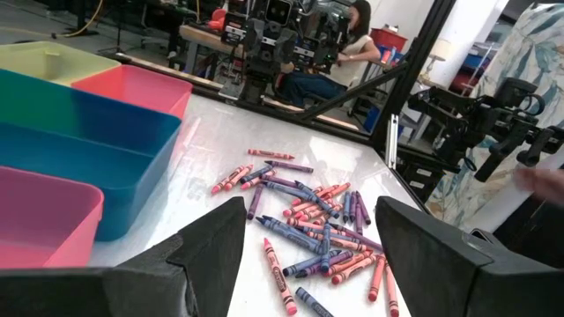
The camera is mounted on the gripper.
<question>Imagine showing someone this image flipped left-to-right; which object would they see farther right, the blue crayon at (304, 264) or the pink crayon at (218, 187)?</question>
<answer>The pink crayon</answer>
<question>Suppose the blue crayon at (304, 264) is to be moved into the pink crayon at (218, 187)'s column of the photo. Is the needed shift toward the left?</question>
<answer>Yes</answer>
